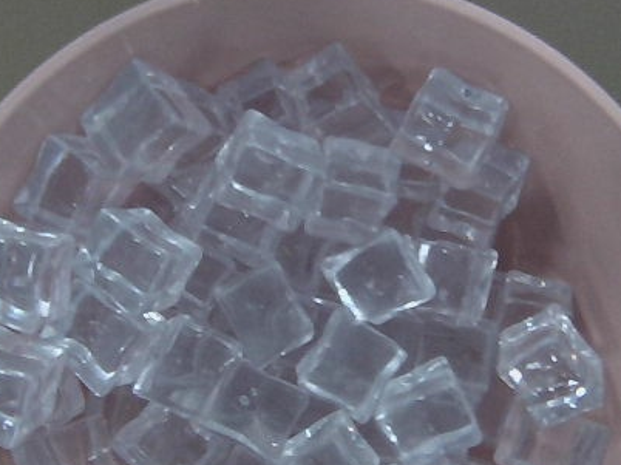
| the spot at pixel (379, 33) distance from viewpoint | 17.6 cm |
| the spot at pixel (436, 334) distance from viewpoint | 19.7 cm |
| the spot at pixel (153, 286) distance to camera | 18.2 cm |
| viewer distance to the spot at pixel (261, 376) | 18.8 cm |
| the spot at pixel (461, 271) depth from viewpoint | 19.7 cm |
